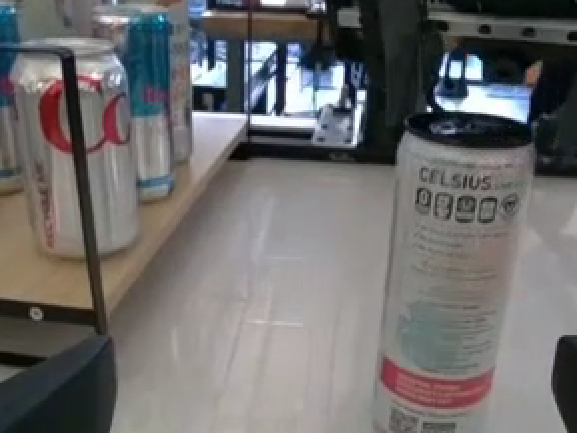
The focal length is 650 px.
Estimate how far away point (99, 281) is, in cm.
35.5
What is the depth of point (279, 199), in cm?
64.4
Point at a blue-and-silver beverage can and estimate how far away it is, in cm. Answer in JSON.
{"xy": [135, 25], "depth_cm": 43.0}
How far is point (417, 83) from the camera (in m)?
0.32
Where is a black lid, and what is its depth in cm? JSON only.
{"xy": [459, 129], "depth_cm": 26.0}
